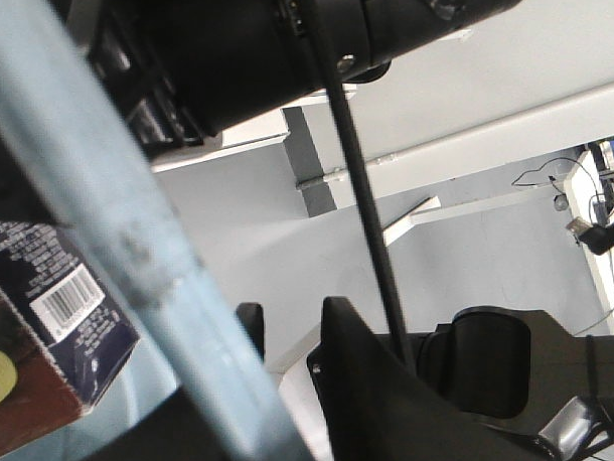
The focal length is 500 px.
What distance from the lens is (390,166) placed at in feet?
4.361

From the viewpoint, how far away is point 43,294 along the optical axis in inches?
6.72

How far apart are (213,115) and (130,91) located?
33 millimetres

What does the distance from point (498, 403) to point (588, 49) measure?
921mm

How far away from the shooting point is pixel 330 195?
147.1cm

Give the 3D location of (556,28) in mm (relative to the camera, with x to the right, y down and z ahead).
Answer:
(504, -409, 1002)

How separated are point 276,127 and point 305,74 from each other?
114.0cm

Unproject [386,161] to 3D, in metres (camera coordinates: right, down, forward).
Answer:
(0.213, -0.186, 1.328)

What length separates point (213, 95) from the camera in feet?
0.483

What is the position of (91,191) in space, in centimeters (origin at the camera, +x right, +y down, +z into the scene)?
(-2.5, -0.5, 5.7)

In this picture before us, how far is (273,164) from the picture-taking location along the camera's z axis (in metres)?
1.473

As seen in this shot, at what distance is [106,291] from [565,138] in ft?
3.638

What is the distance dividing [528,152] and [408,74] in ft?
1.090

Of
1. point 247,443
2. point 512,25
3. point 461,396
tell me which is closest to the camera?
point 247,443

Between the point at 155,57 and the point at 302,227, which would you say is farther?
the point at 302,227

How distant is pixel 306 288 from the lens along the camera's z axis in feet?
4.922

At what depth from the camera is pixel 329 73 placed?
0.411 ft

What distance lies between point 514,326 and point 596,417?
72 mm

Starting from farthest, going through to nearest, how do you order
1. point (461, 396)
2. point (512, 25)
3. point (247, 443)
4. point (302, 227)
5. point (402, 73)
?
1. point (302, 227)
2. point (402, 73)
3. point (512, 25)
4. point (461, 396)
5. point (247, 443)

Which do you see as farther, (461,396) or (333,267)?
(333,267)

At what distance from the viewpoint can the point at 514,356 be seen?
1.139 feet

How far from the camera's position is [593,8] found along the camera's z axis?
3.128 feet

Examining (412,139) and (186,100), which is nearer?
(186,100)
